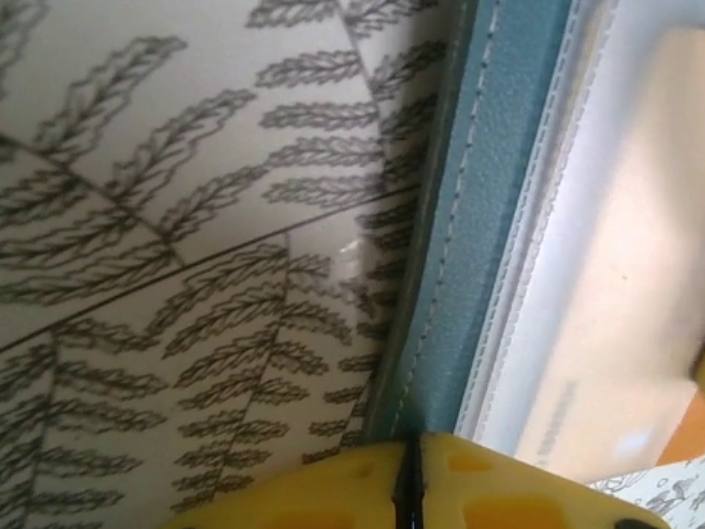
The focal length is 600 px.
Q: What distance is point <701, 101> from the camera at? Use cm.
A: 7.6 centimeters
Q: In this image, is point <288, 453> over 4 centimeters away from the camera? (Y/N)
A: Y
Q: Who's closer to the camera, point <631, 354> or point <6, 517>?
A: point <6, 517>
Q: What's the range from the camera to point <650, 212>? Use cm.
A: 8.3 centimeters
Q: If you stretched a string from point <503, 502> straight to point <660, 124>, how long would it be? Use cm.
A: 5.2 centimeters
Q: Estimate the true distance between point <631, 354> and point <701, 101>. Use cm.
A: 4.3 centimeters
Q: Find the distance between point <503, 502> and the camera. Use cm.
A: 6.9 centimeters
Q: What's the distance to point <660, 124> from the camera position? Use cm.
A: 7.5 centimeters
